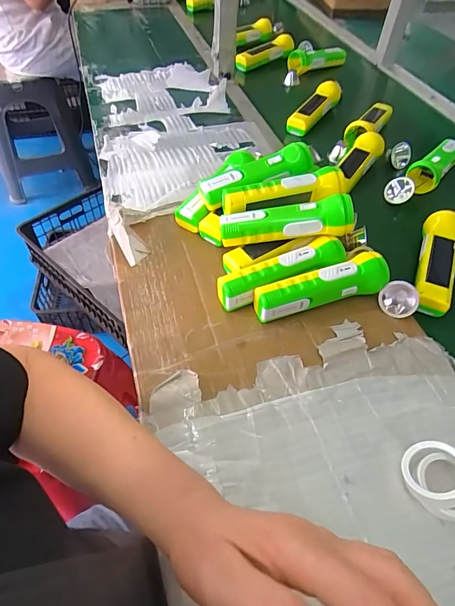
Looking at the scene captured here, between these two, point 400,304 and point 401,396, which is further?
point 400,304

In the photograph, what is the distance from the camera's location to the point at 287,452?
362 millimetres

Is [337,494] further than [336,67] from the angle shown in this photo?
No

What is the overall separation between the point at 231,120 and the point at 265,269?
1.332 ft

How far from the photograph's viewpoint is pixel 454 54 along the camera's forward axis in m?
0.777

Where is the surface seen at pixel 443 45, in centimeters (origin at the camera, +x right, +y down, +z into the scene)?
(42.7, -50.9, 77.6)

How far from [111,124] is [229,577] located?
0.713 m

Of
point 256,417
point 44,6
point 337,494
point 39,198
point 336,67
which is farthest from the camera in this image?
point 39,198

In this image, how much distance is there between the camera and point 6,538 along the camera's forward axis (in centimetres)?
18.6

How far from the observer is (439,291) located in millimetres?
446

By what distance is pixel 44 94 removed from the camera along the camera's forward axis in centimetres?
119.9

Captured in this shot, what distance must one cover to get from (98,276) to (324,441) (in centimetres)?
110.6

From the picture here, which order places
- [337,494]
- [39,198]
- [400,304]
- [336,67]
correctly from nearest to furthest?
[337,494], [400,304], [336,67], [39,198]

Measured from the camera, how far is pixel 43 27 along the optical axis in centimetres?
103.2

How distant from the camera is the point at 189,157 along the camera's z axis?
644 mm

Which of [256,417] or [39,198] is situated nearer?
[256,417]

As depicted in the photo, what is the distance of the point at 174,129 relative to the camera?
2.245ft

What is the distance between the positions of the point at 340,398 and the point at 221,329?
0.149m

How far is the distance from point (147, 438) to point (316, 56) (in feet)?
2.578

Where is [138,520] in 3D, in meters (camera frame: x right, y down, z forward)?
(-0.055, 0.134, 0.242)

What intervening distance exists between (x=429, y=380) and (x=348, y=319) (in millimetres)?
104

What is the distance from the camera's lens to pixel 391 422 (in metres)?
0.375

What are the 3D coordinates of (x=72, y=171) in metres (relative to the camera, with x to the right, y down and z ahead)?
(-0.642, -0.548, 1.628)
